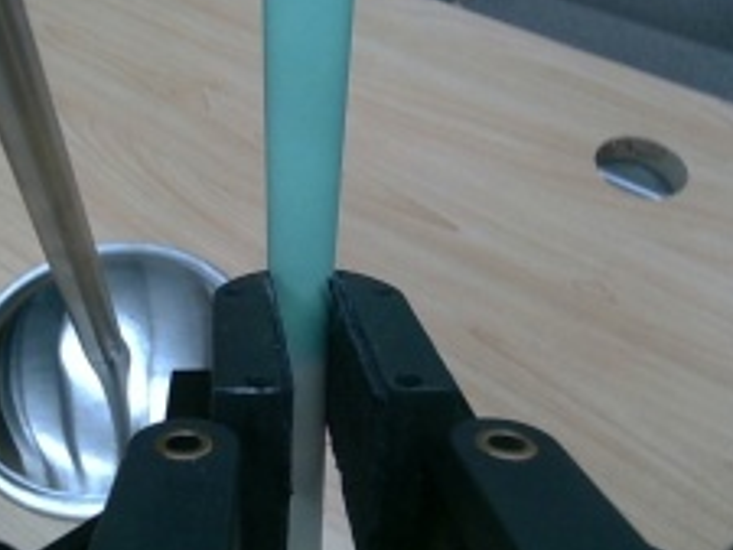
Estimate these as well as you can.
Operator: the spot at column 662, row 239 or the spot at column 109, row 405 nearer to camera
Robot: Comparing the spot at column 662, row 239 with the spot at column 109, row 405, the nearer to the camera is the spot at column 109, row 405.
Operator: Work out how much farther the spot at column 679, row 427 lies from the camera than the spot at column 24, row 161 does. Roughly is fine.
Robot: The distance from the camera to the spot at column 679, row 427 exceeds that to the spot at column 24, row 161 by 5 in.
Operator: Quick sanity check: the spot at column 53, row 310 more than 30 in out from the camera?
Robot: No.
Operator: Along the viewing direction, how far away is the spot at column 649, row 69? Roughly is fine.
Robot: From where the picture was taken, the spot at column 649, row 69 is about 58 in away.
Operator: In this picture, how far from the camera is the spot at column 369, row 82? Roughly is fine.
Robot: The distance between the lens and the spot at column 369, row 82 is 18 in.
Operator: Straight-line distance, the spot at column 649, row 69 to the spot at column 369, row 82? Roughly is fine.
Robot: The vector from the spot at column 649, row 69 to the spot at column 369, row 82 has a length of 47 in.
